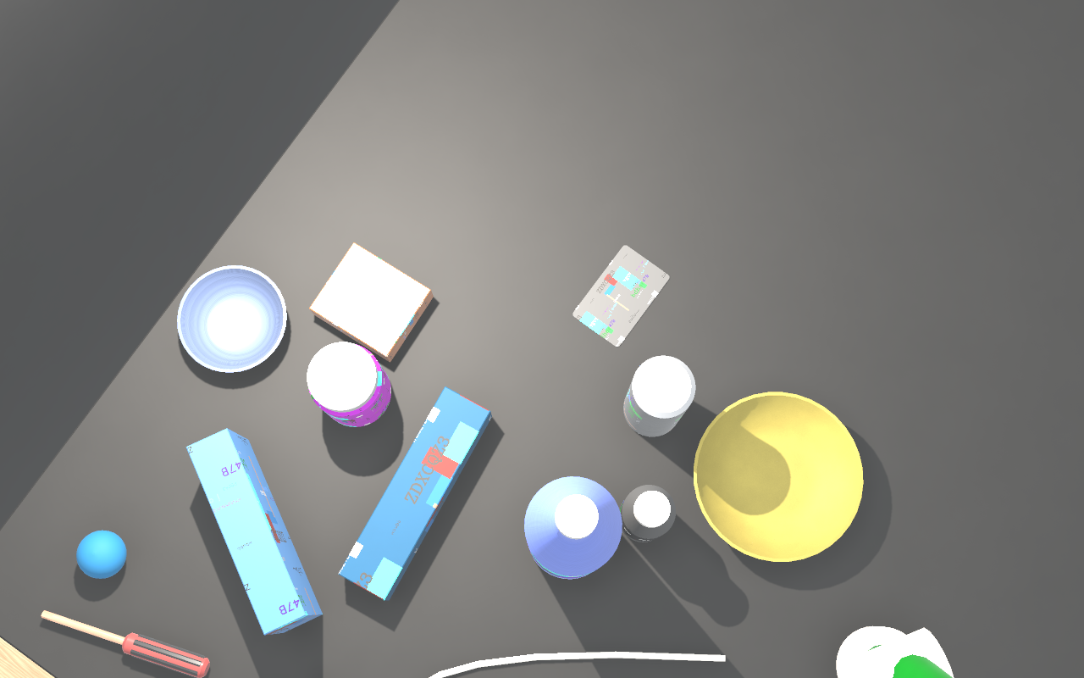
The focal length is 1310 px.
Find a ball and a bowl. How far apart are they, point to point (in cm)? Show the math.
Ball: at (101, 554), depth ≈ 115.6 cm
Bowl: at (778, 476), depth ≈ 120.5 cm
Gap in the image plane ≈ 60.9 cm
Depth gap = 120.5 - 115.6 = 4.9 cm
Straight-line distance = √(gap in the image plane² + depth gap²) = √(60.9² + 4.9²) = 61.1 cm
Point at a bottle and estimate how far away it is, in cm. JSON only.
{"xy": [647, 513], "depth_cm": 109.2}
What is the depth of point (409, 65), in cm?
128.9
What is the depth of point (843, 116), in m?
1.28
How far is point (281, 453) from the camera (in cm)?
121.5
